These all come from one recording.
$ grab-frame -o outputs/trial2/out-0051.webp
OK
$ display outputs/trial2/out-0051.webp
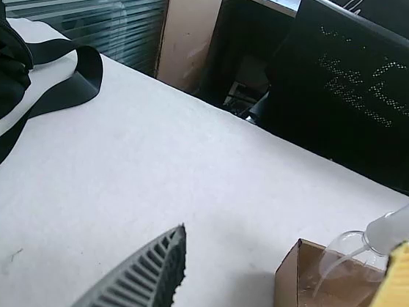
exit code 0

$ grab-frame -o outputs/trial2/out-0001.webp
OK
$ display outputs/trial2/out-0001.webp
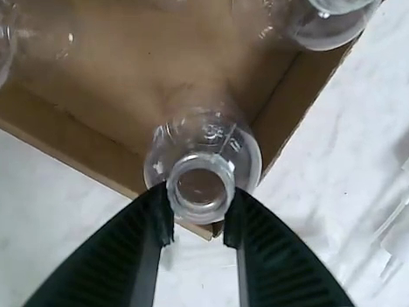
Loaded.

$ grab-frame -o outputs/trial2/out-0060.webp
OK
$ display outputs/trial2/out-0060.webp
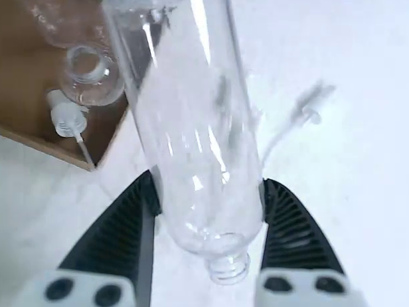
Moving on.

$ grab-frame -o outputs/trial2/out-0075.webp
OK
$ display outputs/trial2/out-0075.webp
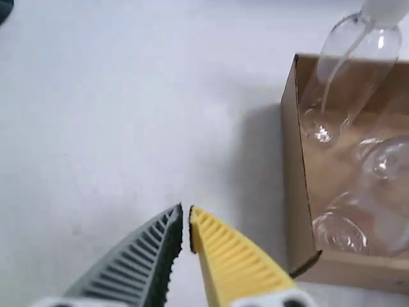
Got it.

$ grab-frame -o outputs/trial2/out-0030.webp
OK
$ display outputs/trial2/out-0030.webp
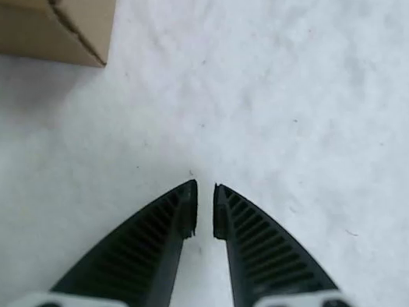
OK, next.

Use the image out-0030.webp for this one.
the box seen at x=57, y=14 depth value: 0.3 ft.
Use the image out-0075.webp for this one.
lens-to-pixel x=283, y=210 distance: 0.7 ft.
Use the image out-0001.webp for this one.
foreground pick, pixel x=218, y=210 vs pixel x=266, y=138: Pixel x=218, y=210.
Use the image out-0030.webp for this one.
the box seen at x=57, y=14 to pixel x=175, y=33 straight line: 0.2 ft.
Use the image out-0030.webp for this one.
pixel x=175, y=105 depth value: 0.5 ft.
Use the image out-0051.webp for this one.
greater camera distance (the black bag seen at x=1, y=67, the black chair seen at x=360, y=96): The black chair.
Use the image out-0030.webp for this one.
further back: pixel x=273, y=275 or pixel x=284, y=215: Pixel x=284, y=215.
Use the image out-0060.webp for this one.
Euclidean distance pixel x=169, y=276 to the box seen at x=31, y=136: 0.6 ft.
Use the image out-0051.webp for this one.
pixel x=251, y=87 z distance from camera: 6.7 ft.
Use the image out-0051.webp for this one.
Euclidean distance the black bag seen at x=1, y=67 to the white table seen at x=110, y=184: 0.7 ft.
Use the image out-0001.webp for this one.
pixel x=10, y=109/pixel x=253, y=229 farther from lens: Pixel x=10, y=109.
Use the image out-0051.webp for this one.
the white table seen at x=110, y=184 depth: 1.2 ft.
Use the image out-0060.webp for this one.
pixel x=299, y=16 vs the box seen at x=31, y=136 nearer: The box seen at x=31, y=136.
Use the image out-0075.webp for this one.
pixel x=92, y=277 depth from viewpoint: 0.3 ft.
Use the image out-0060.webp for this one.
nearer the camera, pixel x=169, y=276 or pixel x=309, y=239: Pixel x=309, y=239.
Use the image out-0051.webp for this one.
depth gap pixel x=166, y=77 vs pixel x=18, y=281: 3.7 ft.
